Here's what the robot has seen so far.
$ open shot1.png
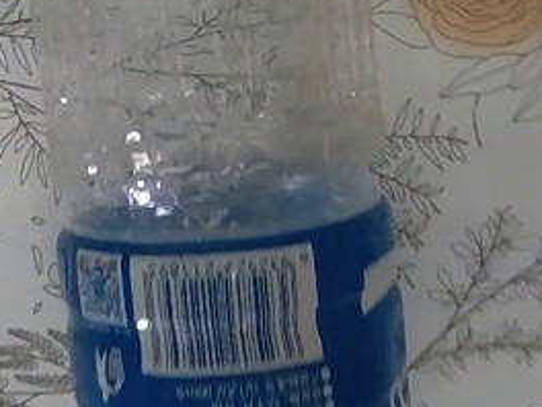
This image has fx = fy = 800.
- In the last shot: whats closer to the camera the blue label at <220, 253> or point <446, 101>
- the blue label at <220, 253>
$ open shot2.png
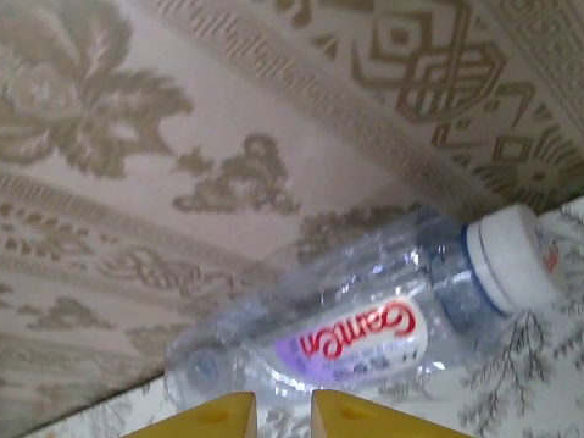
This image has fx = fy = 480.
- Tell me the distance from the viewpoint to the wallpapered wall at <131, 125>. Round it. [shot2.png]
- 14 centimetres
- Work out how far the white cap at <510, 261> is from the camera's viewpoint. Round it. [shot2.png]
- 14 centimetres
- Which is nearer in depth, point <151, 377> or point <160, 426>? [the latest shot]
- point <160, 426>
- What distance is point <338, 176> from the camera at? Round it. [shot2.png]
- 17 centimetres
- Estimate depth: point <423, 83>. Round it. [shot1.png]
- 19 centimetres
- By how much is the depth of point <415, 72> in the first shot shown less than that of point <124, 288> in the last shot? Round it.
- 3 centimetres
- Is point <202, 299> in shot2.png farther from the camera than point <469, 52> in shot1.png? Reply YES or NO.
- YES
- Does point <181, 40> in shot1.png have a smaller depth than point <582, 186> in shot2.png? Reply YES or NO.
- YES
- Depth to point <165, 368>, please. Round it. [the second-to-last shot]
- 13 centimetres
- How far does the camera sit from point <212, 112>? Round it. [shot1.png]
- 14 centimetres
